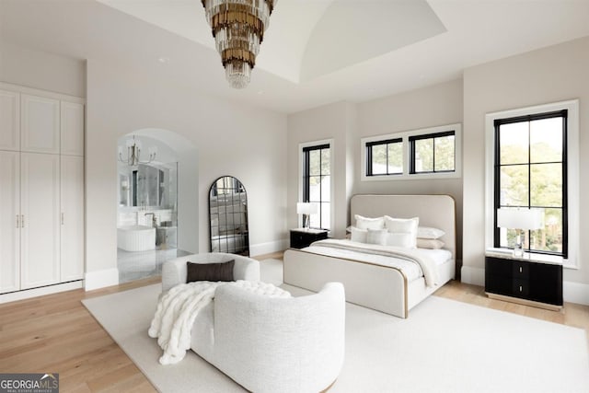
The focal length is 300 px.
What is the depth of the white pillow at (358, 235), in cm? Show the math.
Edges: (350, 234), (367, 234)
Real size: about 25.8 cm
Size in pixels = 367 - 350 = 17 px
Distance from the camera = focal length * real size / size in pixels = 300 * 25.8 / 17 = 455.3 cm
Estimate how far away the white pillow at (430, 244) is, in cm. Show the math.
Edges: (416, 243), (444, 245)
Real size: about 40.4 cm
Size in pixels = sqrt((444 - 416)^2 + (245 - 243)^2) = 28 px
Distance from the camera = focal length * real size / size in pixels = 300 * 40.4 / 28 = 432.9 cm
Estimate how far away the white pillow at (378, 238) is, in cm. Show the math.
Edges: (366, 236), (387, 236)
Real size: about 29.9 cm
Size in pixels = 387 - 366 = 21 px
Distance from the camera = focal length * real size / size in pixels = 300 * 29.9 / 21 = 427.1 cm
